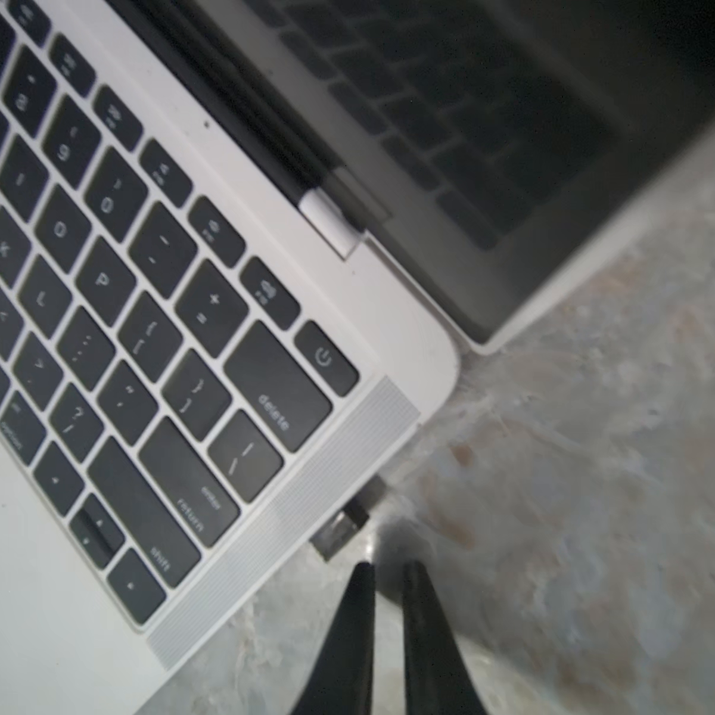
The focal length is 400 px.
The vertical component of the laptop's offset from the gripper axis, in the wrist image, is 2.8 inches up.
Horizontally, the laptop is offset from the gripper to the left.
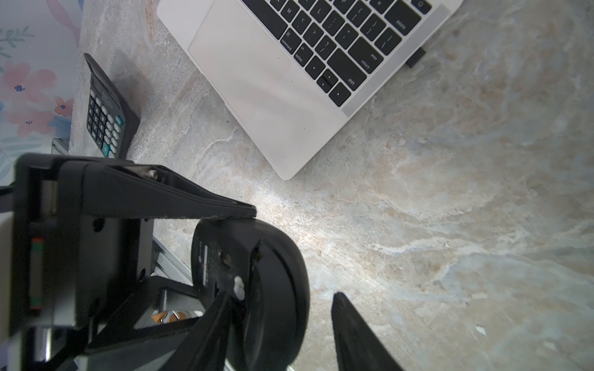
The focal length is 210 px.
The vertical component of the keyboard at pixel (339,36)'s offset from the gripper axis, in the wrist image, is 4.7 inches up.
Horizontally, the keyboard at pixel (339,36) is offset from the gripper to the right.
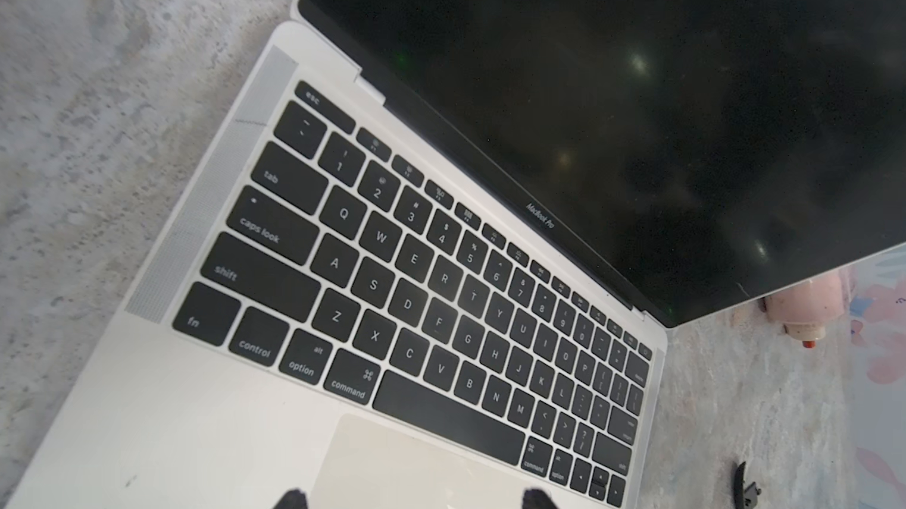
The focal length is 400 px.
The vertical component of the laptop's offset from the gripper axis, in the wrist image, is 2.4 inches up.
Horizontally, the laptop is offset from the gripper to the right.
